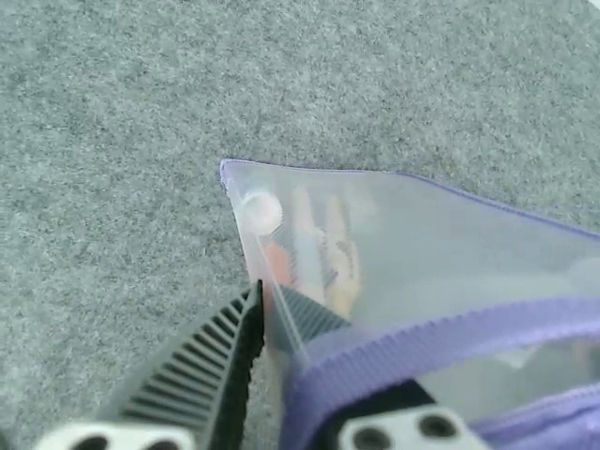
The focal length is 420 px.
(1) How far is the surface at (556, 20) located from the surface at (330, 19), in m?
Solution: Around 0.203m
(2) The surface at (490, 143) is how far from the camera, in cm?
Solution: Around 32.1cm
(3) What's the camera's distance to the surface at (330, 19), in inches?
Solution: Around 11.8in
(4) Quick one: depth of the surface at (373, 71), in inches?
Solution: Around 11.9in
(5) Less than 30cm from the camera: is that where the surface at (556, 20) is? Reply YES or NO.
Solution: NO
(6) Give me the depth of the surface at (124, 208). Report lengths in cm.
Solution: Around 24.8cm
